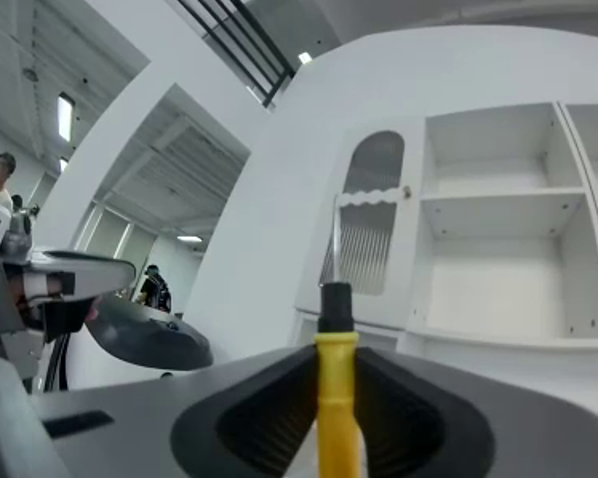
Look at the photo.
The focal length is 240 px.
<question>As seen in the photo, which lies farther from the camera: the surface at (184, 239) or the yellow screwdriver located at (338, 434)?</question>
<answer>The surface at (184, 239).</answer>
